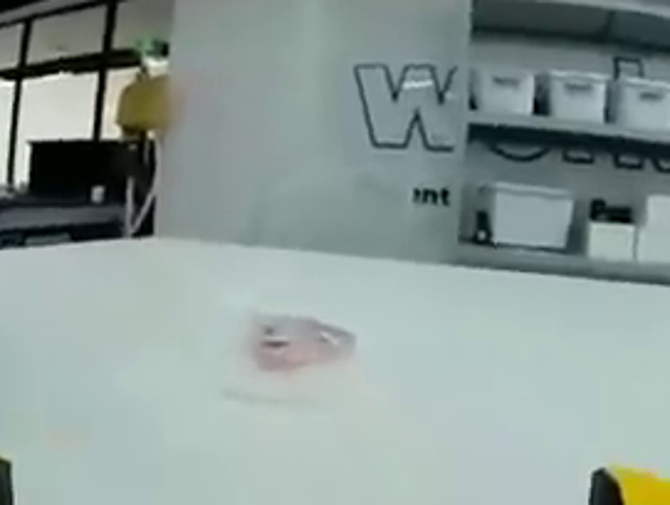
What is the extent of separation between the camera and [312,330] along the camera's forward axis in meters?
0.420

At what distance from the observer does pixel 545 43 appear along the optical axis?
8.368 ft

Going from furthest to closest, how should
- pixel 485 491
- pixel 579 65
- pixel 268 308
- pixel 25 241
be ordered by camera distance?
1. pixel 579 65
2. pixel 25 241
3. pixel 268 308
4. pixel 485 491

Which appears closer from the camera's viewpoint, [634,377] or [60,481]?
[60,481]

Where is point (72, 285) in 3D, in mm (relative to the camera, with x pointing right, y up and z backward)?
(-318, -43, -585)

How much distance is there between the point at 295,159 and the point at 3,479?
2.823 m

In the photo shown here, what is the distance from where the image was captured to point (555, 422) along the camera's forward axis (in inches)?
11.70

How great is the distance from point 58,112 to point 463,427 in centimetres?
444.3

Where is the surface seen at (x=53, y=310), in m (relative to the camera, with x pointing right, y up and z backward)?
(-0.276, -0.060, -0.464)

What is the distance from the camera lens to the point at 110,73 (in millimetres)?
3702

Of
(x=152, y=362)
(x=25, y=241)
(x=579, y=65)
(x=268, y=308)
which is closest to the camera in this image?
(x=152, y=362)

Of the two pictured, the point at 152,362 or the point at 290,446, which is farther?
the point at 152,362

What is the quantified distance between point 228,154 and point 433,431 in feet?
8.994

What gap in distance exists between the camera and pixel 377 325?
529mm

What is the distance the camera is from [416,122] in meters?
2.800

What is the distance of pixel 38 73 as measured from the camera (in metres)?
3.861

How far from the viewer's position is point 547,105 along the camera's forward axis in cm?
229.2

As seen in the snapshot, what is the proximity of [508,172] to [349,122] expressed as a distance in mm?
914

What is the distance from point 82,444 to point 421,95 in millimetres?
2796

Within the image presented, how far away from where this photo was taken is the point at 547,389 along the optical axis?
35.5cm

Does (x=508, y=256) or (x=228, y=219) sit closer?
(x=508, y=256)

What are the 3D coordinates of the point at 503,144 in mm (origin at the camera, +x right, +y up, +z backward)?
(912, 570, -2695)

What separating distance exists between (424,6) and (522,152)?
3.252 feet
